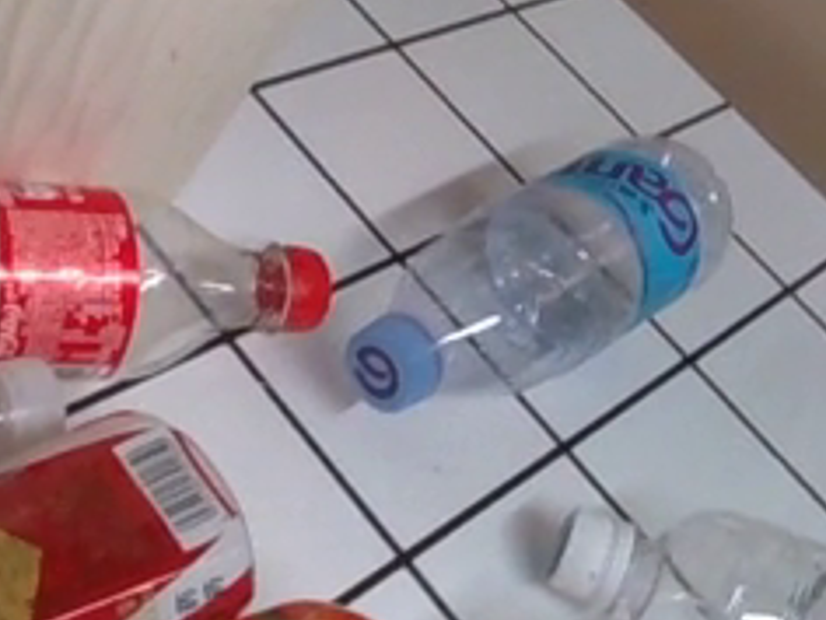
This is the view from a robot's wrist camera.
Question: Of right or left, which half of the picture contains the blue-capped bottle at (600, 243)?
Answer: right

Question: Hit the blue-capped bottle at (600, 243) from its left side, as seen in the image: would it move toward the picture's middle?
Answer: no

